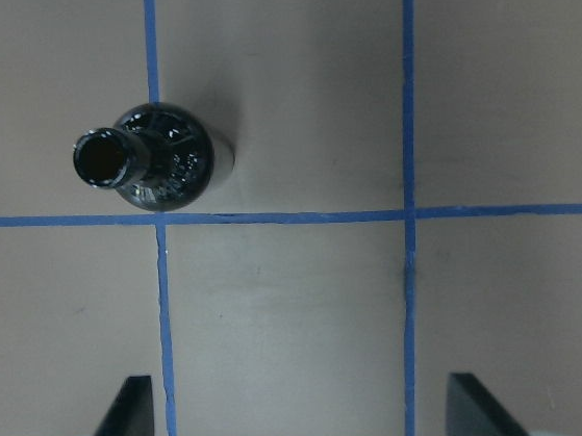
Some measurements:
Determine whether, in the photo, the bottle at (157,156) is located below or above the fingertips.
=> Above.
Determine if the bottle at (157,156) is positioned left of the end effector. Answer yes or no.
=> Yes.
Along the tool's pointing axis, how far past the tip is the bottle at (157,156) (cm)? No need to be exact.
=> 11
